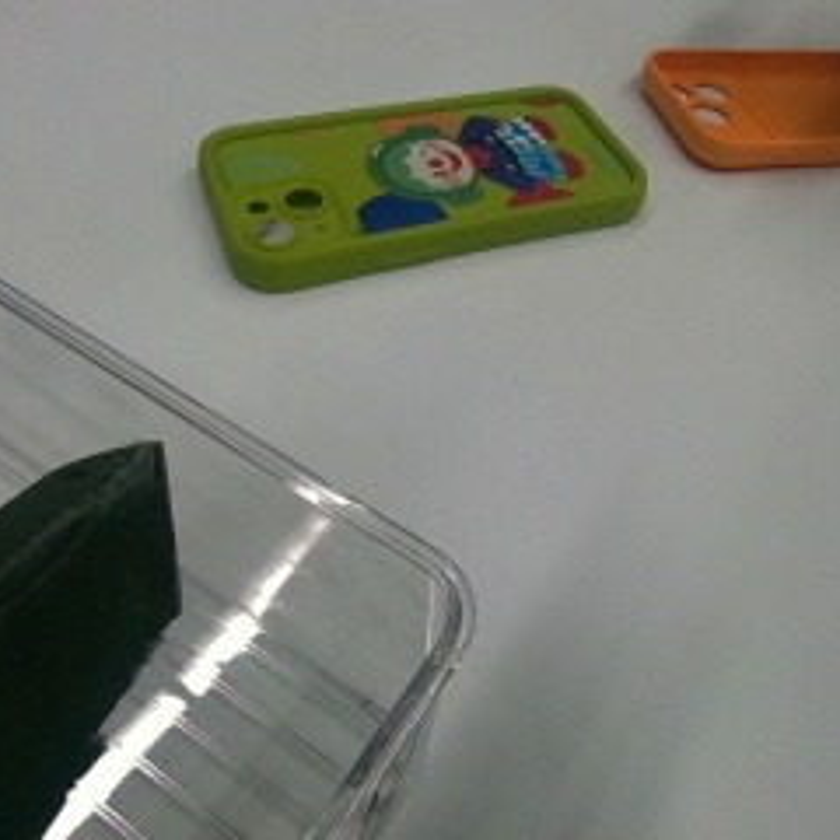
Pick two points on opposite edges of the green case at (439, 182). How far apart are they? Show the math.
Real size ≈ 15.0 cm
Edges: (213, 215), (633, 155)
Size in pixels = sqrt((633 - 213)^2 + (215 - 155)^2) = 424 px
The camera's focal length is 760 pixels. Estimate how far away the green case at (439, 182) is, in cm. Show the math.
Distance = focal length * real size / size in pixels = 760 * 15.0 / 424 = 26.9 cm
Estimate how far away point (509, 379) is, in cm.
22.3
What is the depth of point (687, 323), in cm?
24.7
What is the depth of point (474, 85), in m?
0.323
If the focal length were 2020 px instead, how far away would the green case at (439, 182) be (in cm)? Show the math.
Distance = focal length * real size / size in pixels = 2020 * 15.0 / 424 = 71.5 cm
